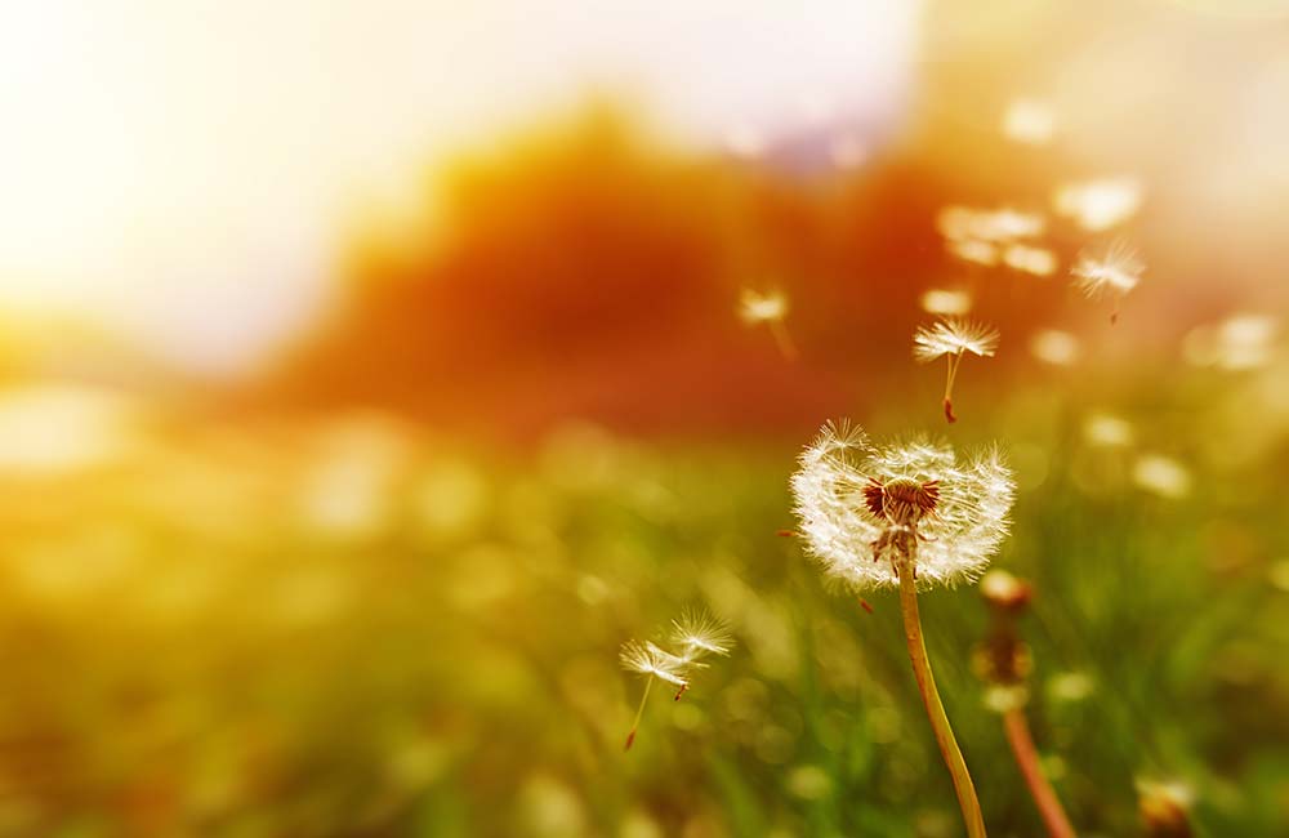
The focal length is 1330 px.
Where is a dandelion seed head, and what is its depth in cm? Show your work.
Location: (910, 477)
Endpoints: (794, 493), (1006, 518)
Span in the image = √((1006 − 794)² + (518 − 493)²) = 213 px
True span ≈ 4.3 cm
Depth = focal length × true span / span in the image = 1330 × 4.3 / 213 = 26.8 cm
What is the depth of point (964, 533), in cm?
27.5
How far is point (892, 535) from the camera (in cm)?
25.9
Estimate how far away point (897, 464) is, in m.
0.27
